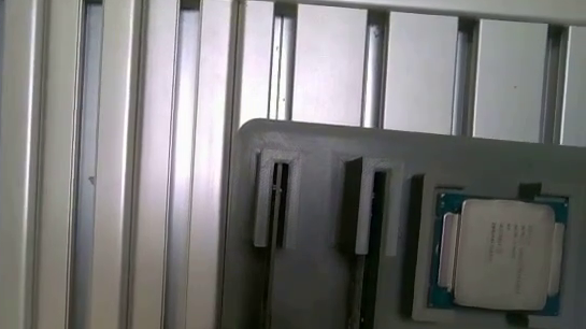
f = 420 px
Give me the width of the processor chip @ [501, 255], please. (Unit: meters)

0.050 meters.

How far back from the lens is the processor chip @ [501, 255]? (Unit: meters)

0.161 meters.

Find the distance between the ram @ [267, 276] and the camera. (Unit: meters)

0.168 meters.

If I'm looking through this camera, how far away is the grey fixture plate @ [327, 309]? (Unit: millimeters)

173 millimeters.

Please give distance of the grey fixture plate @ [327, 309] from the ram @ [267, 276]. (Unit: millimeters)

29 millimeters.

